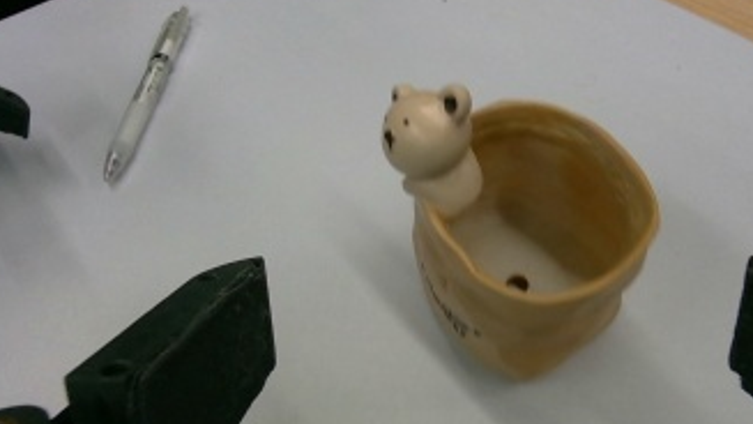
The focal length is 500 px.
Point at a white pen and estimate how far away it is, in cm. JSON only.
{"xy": [146, 97], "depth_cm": 29.1}
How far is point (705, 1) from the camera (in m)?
0.35
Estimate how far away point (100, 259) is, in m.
0.24
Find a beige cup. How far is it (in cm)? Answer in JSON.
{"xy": [533, 261], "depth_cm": 22.1}
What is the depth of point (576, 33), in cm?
30.9
